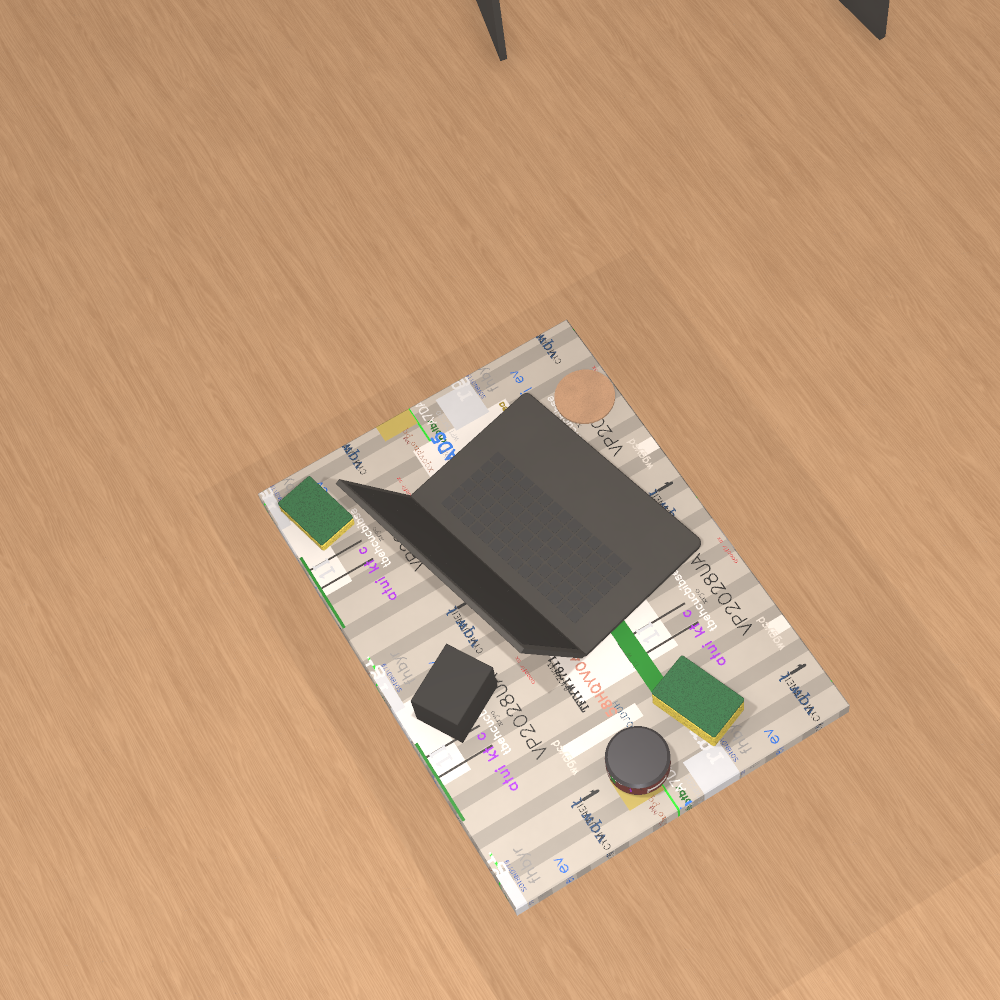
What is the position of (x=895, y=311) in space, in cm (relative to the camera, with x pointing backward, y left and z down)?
(-376.7, -69.5, -33.1)

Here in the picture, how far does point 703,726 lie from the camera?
277.5 centimetres

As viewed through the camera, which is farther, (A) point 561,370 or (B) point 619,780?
(A) point 561,370

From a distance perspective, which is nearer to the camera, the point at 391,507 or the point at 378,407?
the point at 391,507

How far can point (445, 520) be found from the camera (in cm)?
297.0

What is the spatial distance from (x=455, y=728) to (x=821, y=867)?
83.0 cm

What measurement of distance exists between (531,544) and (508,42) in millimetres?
1492

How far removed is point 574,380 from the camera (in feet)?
10.04

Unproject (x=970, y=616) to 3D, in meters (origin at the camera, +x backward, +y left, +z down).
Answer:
(-3.503, -0.769, 0.190)

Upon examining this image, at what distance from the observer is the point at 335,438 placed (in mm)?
3754

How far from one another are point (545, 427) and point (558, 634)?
327 mm

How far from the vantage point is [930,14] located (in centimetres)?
404.4

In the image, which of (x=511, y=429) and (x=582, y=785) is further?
(x=511, y=429)

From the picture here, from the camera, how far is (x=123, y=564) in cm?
368.1

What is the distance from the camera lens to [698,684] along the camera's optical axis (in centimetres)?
280.1

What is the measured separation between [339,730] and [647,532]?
81.3 centimetres

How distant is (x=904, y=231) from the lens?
3838 mm
